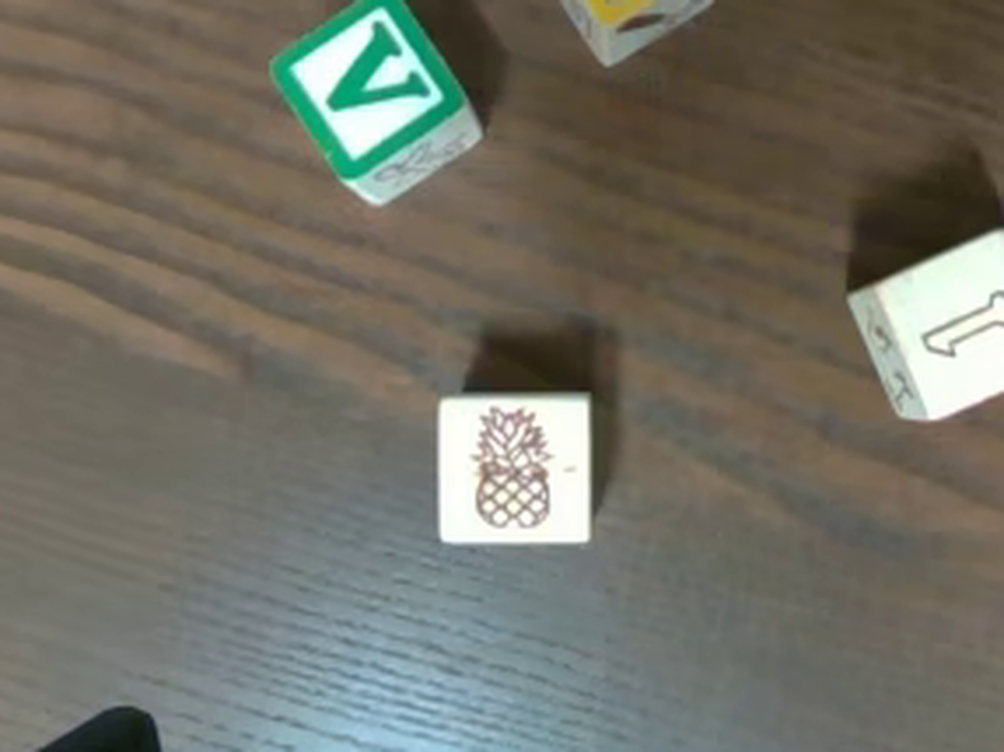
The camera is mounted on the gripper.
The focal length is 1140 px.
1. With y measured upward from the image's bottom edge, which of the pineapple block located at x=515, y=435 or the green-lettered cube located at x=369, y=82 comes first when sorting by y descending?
the green-lettered cube
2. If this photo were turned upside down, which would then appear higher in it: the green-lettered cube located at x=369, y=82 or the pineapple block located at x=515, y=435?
the pineapple block
